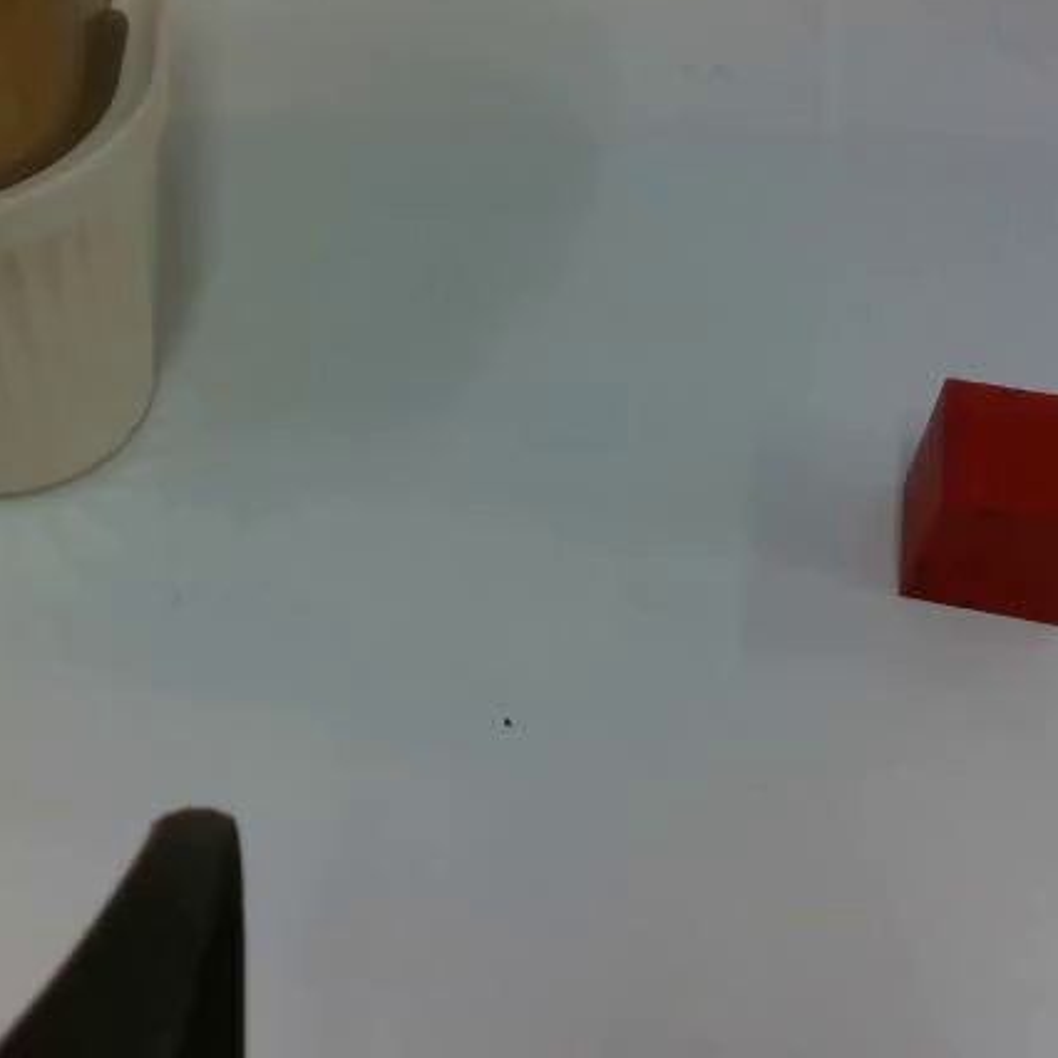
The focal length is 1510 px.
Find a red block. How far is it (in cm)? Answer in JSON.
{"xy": [1004, 502], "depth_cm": 42.8}
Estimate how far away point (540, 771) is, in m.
0.432
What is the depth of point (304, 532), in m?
0.493
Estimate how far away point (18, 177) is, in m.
0.412
